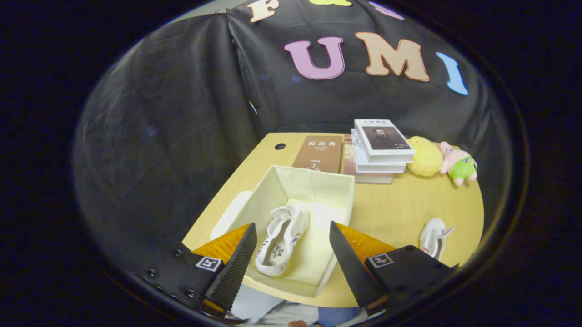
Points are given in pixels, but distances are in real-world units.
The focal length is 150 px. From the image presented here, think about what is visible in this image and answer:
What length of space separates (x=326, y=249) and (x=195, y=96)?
0.95 metres

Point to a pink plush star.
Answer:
[459, 164]

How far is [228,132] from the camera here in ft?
2.86

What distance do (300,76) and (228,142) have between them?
2.139 feet

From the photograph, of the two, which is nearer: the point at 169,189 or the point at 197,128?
the point at 169,189

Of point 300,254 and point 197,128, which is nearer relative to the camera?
point 300,254

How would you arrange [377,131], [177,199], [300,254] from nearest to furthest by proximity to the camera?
[300,254], [377,131], [177,199]

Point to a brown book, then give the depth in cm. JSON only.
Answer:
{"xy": [318, 153], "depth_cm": 56.9}

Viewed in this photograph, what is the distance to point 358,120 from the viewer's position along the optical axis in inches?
23.25

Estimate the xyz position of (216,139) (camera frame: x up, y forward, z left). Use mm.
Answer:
(200, 776, 458)

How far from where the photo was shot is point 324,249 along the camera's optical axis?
308 millimetres

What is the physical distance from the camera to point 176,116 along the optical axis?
0.52 meters

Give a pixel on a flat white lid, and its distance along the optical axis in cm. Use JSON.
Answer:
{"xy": [227, 216], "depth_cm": 46.1}

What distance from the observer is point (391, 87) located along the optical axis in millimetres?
540

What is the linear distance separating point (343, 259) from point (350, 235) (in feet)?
0.08

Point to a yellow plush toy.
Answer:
(425, 158)

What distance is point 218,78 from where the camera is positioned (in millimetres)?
651

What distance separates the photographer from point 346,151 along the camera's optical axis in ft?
1.78

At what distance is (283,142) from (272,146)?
2.75 inches

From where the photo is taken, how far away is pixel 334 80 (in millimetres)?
663

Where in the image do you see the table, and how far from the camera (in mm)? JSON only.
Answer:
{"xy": [400, 214], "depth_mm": 338}

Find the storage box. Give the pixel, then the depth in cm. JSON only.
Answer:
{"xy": [277, 181], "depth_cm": 37.0}

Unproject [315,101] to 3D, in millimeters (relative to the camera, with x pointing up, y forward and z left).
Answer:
(468, 812, -127)
